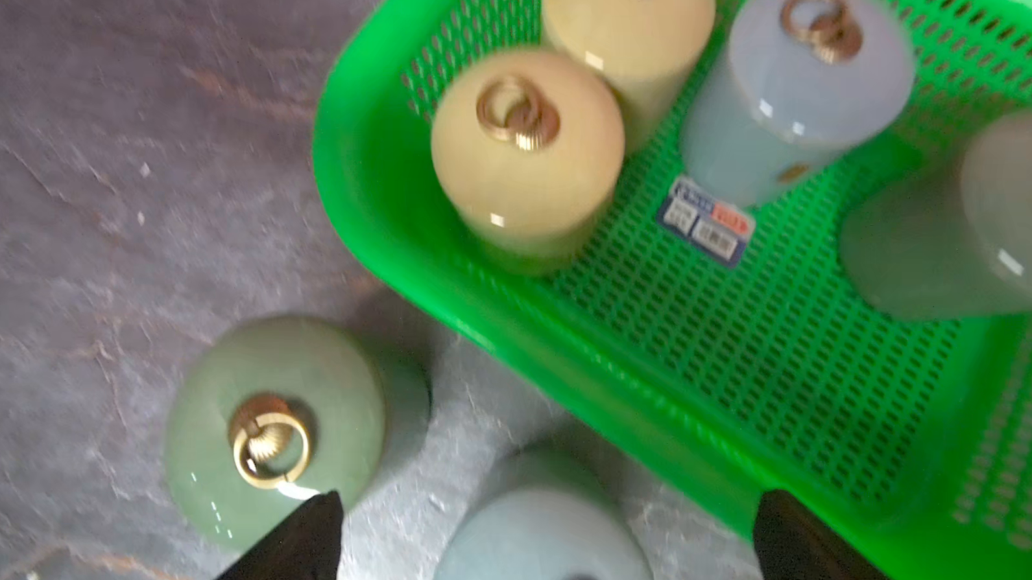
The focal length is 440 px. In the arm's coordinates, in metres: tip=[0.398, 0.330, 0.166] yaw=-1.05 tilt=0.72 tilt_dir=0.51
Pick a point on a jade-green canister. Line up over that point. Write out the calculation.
Jade-green canister: at (300, 410)
Going straight down, the gripper lands at: (539, 444)
Error right in the picture ≈ -0.085 m
Error up in the picture ≈ 0.019 m
Picture right, in the arm's axes = (cos(yaw), sin(yaw)) = (cos(-1.05), sin(-1.05)) = (0.498, -0.867)
Picture up, in the arm's axes = (-sin(yaw), cos(yaw)) = (0.867, 0.498)
Move = error right × picture right + error up × picture up = -0.085 × (0.498, -0.867) + 0.019 × (0.867, 0.498) = (-0.026, 0.083) m
New position = tip + move = (0.398, 0.330) + (-0.026, 0.083) = (0.372, 0.413) m
Distance to move = √((-0.026)² + 0.083²) = 0.087 m
Lined up before moving (within 0.02 m)? 0.087 ≥ 0.02, so no
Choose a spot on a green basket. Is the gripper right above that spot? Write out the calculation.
Green basket: at (974, 442)
Going straight down, the gripper lands at: (539, 444)
Error right in the picture ≈ 0.230 m
Error up in the picture ≈ 0.004 m
Picture right, in the arm's axes = (cos(yaw), sin(yaw)) = (cos(-1.05), sin(-1.05)) = (0.498, -0.867)
Picture up, in the arm's axes = (-sin(yaw), cos(yaw)) = (0.867, 0.498)
Move = error right × picture right + error up × picture up = 0.230 × (0.498, -0.867) + 0.004 × (0.867, 0.498) = (0.118, -0.197) m
New position = tip + move = (0.398, 0.330) + (0.118, -0.197) = (0.516, 0.133) m
Distance to move = √(0.118² + (-0.197)²) = 0.230 m
Lined up (within 0.02 m)? 0.230 ≥ 0.02, so no
